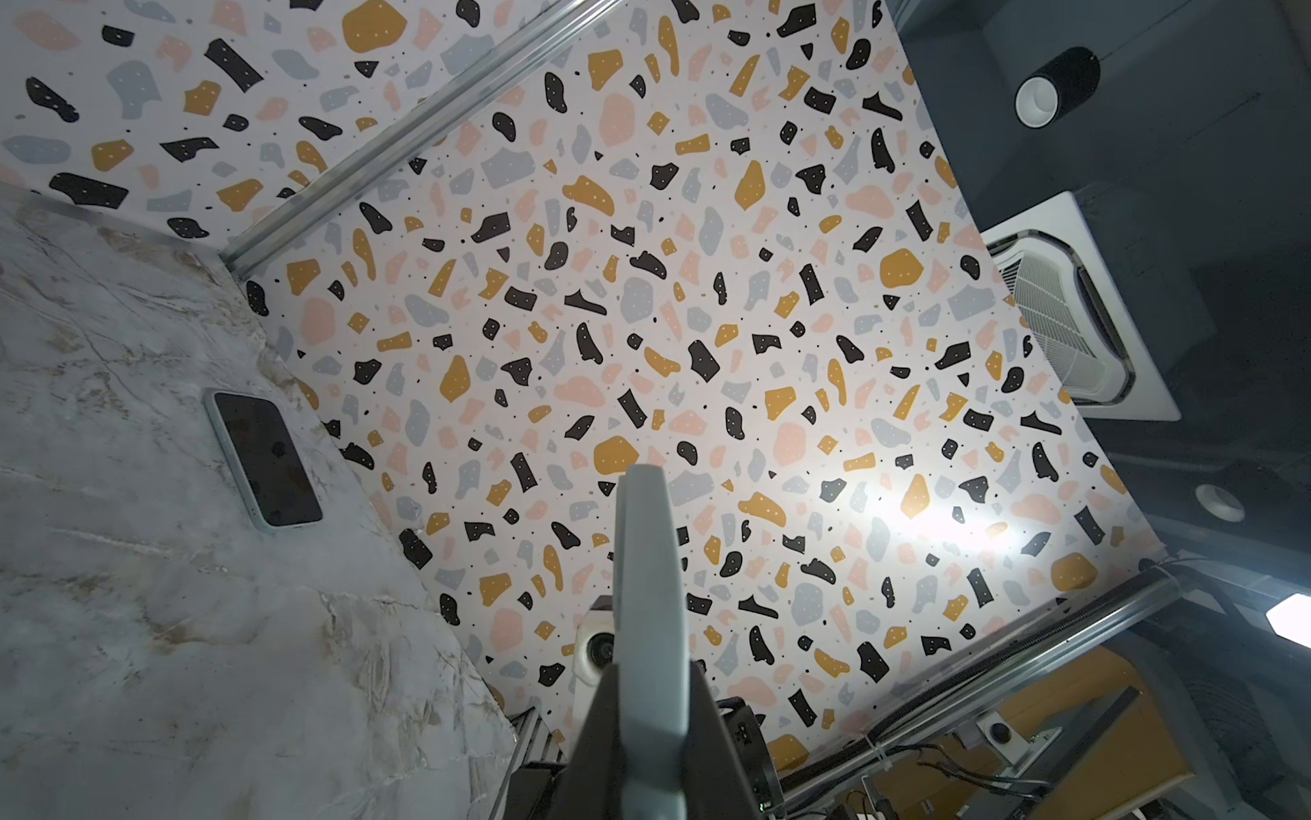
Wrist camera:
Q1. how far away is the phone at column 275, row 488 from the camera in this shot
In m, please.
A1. Somewhere near 0.473 m.

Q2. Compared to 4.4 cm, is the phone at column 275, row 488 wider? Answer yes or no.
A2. yes

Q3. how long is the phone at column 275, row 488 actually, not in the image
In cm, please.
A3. I'd guess 15.1 cm.

